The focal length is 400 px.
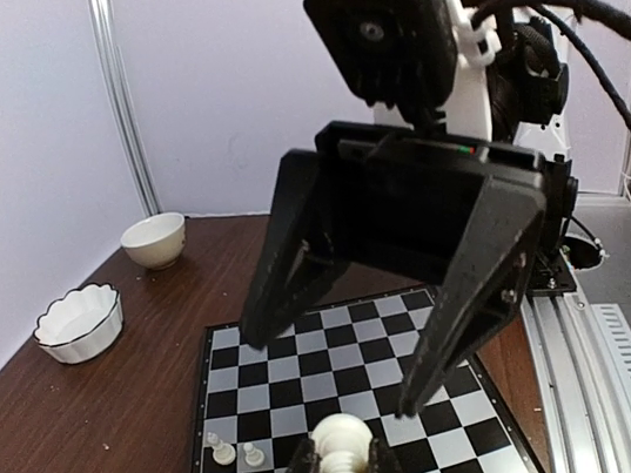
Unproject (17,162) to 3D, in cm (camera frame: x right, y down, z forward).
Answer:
(-50.8, -13.0, 53.6)

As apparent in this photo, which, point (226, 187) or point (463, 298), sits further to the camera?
point (226, 187)

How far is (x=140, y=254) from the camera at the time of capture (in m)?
0.59

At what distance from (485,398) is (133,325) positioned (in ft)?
1.49

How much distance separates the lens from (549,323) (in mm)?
379

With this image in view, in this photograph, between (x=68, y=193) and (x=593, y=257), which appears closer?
(x=593, y=257)

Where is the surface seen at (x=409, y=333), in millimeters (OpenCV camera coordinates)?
(96, 100, 390)

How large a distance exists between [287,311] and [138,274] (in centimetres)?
55.9

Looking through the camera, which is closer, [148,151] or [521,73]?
[521,73]

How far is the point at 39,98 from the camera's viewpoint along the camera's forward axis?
0.57 metres

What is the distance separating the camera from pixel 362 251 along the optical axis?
0.19 meters

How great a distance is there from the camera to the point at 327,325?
0.42 meters

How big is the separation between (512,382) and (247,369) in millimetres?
264

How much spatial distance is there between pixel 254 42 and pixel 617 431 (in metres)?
0.77

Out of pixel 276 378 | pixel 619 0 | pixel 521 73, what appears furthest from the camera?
pixel 619 0

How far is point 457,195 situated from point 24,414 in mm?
533

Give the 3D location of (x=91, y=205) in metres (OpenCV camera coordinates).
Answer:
(-0.450, -0.064, 0.708)

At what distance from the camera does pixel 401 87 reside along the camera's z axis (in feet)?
0.41

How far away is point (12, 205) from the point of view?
1.735 feet

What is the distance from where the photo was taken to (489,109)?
166 mm

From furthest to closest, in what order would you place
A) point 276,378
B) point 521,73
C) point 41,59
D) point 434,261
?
point 41,59
point 276,378
point 521,73
point 434,261

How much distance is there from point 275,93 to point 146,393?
547 millimetres

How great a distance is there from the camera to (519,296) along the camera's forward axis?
0.14 metres
